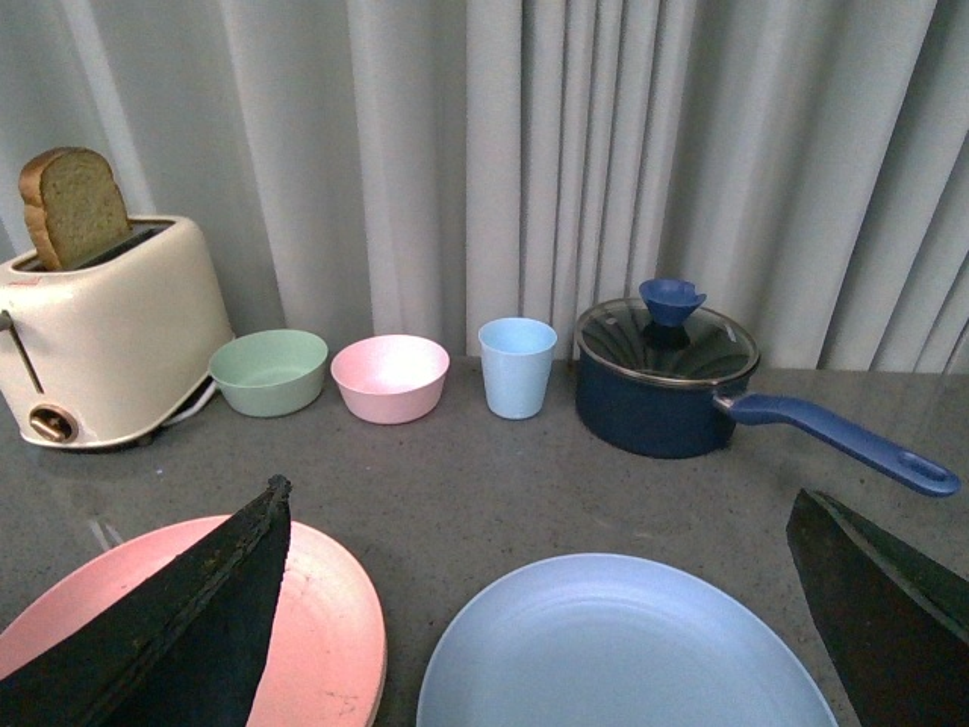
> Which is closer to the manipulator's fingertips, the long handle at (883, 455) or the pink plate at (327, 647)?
The pink plate is the closer one.
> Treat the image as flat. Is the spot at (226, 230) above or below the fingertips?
The spot at (226, 230) appears above the fingertips in the image.
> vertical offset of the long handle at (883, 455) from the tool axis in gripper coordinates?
The up/down offset of the long handle at (883, 455) from the tool axis, in the gripper frame, is 18.7 cm down.
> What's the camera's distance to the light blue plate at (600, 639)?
Roughly 38.1 cm.
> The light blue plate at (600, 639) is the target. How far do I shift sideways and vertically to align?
Shift it 6.5 cm to the right and 26.9 cm down.
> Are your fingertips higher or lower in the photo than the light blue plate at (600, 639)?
In the photo, the fingertips appear higher than the light blue plate at (600, 639).
